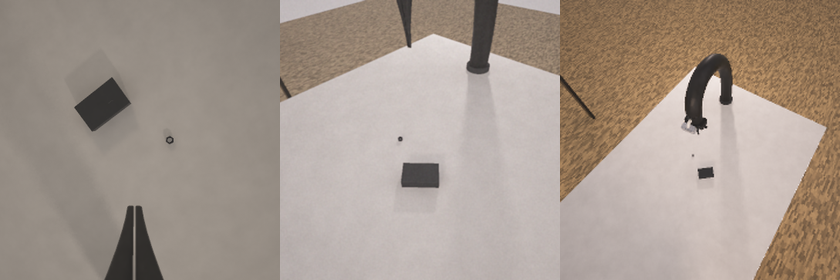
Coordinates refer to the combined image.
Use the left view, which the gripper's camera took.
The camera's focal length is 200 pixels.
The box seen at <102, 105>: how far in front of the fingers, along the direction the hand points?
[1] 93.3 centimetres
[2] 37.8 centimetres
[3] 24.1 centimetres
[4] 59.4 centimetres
[3]
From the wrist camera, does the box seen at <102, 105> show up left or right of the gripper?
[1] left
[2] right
[1]
